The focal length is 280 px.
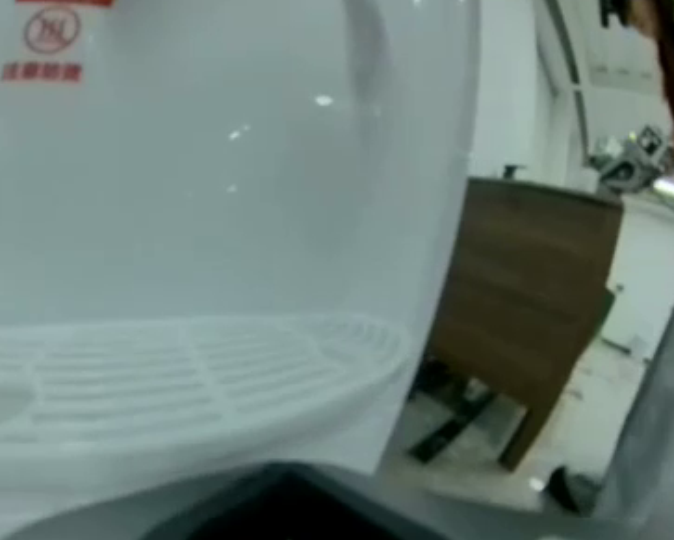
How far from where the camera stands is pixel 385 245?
16.0cm

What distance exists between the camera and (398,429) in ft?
2.373

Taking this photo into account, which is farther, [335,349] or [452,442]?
[452,442]

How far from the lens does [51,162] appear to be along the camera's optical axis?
0.194 feet

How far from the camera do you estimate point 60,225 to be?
64 mm

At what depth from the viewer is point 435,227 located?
0.156 meters

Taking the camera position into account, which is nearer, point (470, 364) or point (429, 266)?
point (429, 266)

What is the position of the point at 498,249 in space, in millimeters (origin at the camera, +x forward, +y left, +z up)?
(761, -448, 67)

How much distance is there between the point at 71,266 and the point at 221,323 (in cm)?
6.0

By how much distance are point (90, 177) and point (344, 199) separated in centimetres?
10.9

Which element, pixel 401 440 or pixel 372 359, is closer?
pixel 372 359

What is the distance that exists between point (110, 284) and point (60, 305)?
0.74 inches

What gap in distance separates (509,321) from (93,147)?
0.872m

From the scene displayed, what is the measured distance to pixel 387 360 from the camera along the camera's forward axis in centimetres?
12.2

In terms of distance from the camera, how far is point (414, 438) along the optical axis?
0.697 metres

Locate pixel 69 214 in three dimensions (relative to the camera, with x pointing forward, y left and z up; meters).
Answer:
(0.065, 0.082, 0.022)

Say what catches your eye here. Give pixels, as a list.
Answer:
- drip tray [125, 381]

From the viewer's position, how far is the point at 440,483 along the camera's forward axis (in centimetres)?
55.2
